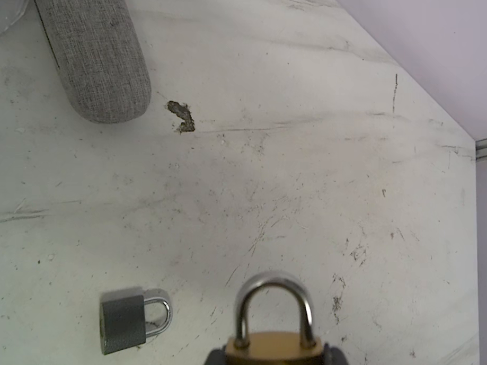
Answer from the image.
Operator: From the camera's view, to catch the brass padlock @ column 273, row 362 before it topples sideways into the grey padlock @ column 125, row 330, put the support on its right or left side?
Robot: left
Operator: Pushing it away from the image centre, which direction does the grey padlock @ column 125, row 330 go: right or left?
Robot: left
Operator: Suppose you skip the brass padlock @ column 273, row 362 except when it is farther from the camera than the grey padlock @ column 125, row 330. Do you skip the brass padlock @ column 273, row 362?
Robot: yes
